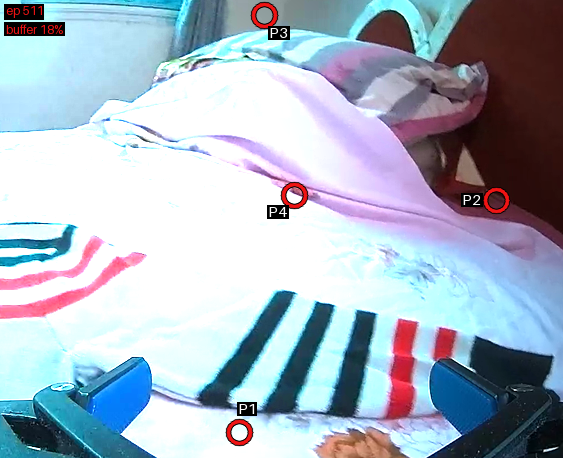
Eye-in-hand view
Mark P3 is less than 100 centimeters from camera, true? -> No.
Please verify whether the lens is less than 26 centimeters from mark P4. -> No.
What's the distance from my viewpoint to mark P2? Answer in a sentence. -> The range from the camera to mark P2 is 80.5 centimeters.
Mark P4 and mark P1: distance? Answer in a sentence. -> The 3D distance between mark P4 and mark P1 comes to 43.0 centimeters.
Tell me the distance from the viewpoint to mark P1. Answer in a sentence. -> Looking through the camera, mark P1 is about 21.2 centimeters away.
